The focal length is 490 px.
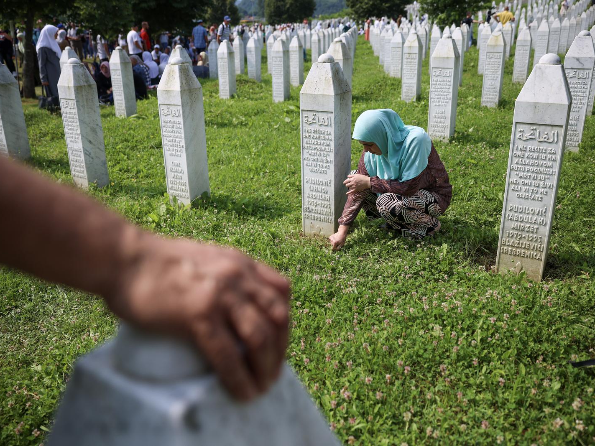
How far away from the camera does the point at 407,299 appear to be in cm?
378

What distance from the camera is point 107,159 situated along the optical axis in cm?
812

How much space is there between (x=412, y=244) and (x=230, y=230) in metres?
1.90

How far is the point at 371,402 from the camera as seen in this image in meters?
2.82

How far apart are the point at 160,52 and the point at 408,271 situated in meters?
17.1

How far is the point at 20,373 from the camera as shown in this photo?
3.31 meters

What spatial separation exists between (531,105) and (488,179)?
8.49ft

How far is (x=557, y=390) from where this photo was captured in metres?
2.83

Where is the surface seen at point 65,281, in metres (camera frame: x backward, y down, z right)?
(-0.74, 0.09, -0.35)

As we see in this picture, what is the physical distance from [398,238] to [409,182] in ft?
1.84

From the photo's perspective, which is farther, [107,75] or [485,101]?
[107,75]

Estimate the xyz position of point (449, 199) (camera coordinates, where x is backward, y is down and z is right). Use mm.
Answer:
(-4821, -235, 1497)

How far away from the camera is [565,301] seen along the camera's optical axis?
3.70 m

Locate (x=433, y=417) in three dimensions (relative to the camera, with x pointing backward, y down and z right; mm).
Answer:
(-2694, 1071, 749)

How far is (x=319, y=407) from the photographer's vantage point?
9.22ft

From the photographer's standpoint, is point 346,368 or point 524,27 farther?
point 524,27

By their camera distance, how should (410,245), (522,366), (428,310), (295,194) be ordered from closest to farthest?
(522,366), (428,310), (410,245), (295,194)

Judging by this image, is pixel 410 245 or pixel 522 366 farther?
pixel 410 245

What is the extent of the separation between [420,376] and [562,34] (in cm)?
1977

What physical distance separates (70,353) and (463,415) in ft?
8.61

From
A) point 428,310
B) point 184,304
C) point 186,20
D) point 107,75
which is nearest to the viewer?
point 184,304

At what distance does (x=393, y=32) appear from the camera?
19684mm

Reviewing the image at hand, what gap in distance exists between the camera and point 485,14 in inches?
1293
